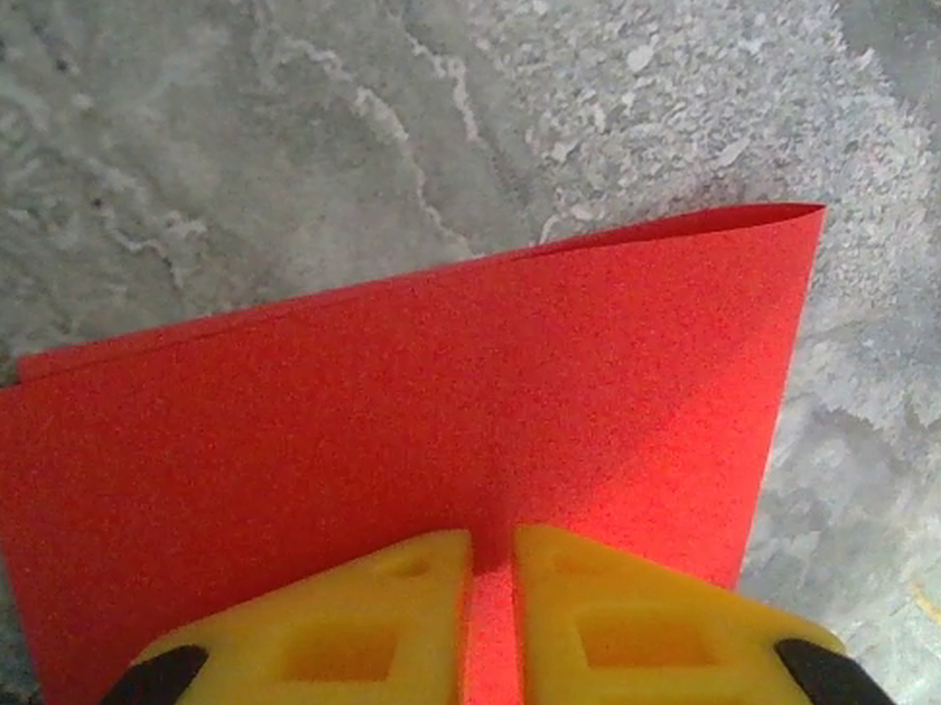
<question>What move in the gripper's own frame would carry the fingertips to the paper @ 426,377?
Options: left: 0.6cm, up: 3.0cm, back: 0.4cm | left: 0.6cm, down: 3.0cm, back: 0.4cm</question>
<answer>left: 0.6cm, up: 3.0cm, back: 0.4cm</answer>
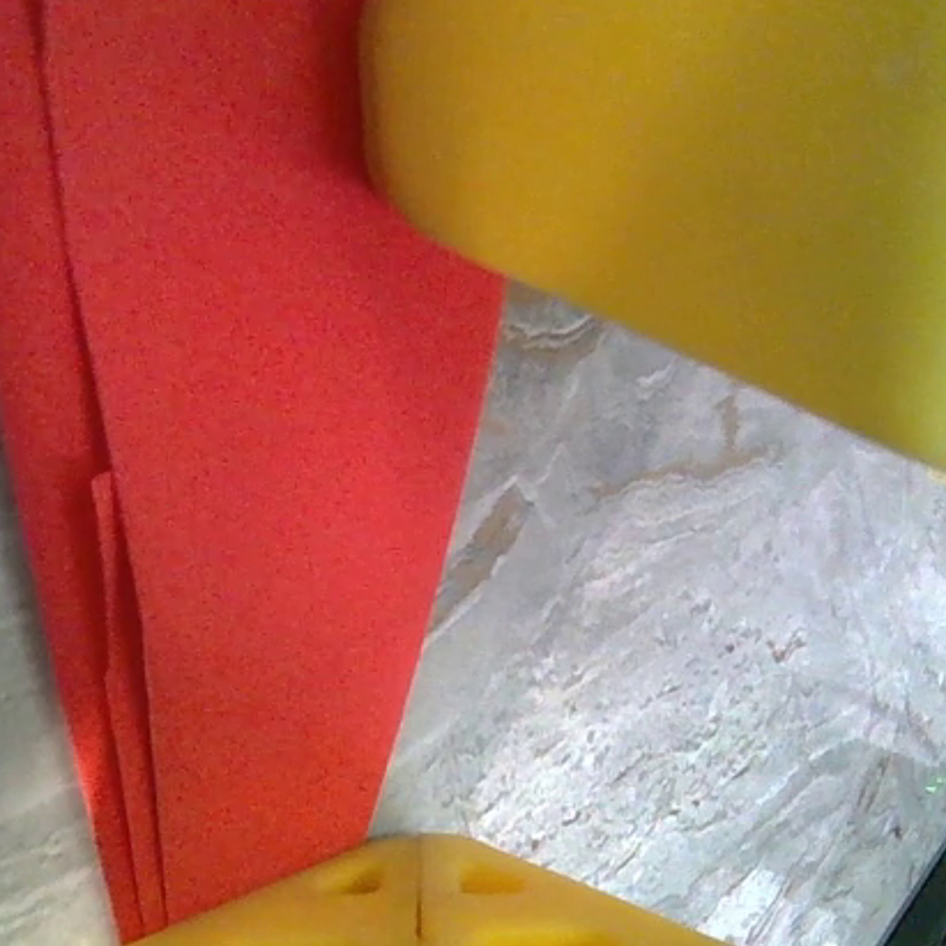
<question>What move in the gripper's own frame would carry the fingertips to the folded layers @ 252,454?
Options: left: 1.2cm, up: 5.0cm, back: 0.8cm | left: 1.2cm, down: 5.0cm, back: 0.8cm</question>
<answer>left: 1.2cm, up: 5.0cm, back: 0.8cm</answer>
